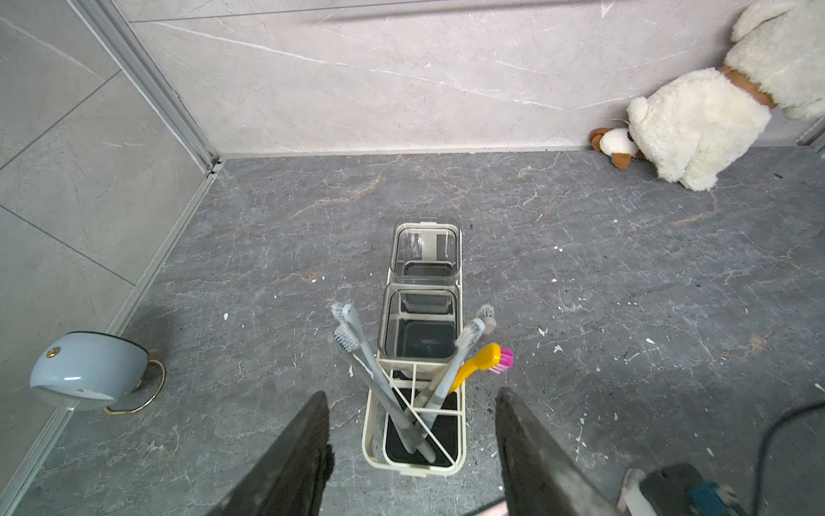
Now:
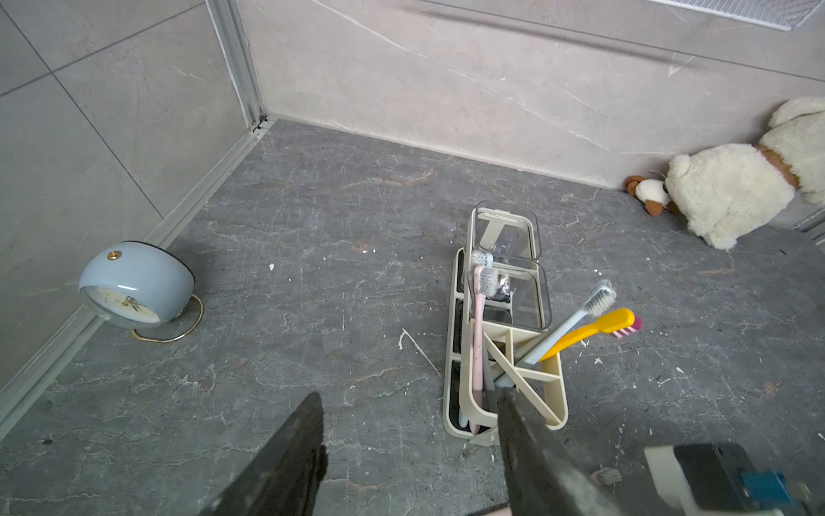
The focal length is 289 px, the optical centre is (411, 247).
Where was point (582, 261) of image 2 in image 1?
[541, 240]
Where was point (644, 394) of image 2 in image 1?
[609, 376]
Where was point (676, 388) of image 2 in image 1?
[645, 363]
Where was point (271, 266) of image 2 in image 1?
[225, 316]
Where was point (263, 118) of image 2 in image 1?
[215, 160]
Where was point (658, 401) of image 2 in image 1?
[624, 381]
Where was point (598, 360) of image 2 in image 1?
[558, 348]
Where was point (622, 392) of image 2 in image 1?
[585, 378]
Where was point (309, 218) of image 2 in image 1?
[259, 257]
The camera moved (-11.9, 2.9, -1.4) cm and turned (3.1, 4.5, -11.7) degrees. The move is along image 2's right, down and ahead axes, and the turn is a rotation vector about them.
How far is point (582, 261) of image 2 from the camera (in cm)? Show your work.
In image 1: (541, 240)
Lens distortion: small
Without the rotation = (541, 240) rotated by (-3.1, -4.5, 11.7) degrees = (512, 279)
Parallax in x = 512 - 582 = -70 px
Pixels from centre = 512 - 411 = 101 px
Depth = (focal length · move right - pixels from centre · move ahead) / parallax = (289 · (-11.9) - 101 · (-1.4)) / (-70) = (-3439.1 - (-141.4)) / (-70) = -3297.7 / (-70) = 47.1 cm
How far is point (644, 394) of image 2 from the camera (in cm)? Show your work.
In image 1: (609, 376)
Lens distortion: small
Without the rotation = (609, 376) rotated by (-3.1, -4.5, 11.7) degrees = (552, 424)
Parallax in x = 552 - 644 = -92 px
Pixels from centre = 552 - 411 = 141 px
Depth = (focal length · move right - pixels from centre · move ahead) / parallax = (289 · (-11.9) - 141 · (-1.4)) / (-92) = (-3439.1 - (-197.4)) / (-92) = -3241.7 / (-92) = 35.2 cm
